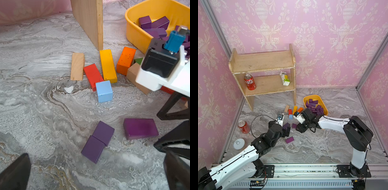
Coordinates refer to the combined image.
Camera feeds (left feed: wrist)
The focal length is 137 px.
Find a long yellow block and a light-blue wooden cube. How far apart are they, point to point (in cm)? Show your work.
Long yellow block: at (107, 65), depth ≈ 32.3 cm
Light-blue wooden cube: at (103, 91), depth ≈ 26.8 cm
Difference across the image ≈ 5.4 cm
Depth difference = 32.3 − 26.8 = 5.5 cm
Total distance = √(difference across the image² + depth difference²) = √(5.4² + 5.5²) = 7.7 cm
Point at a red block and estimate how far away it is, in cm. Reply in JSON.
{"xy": [93, 76], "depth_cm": 30.8}
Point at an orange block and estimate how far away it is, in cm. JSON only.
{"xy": [125, 59], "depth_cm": 31.2}
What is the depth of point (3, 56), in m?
0.379
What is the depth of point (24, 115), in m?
0.279
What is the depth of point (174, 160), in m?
0.084
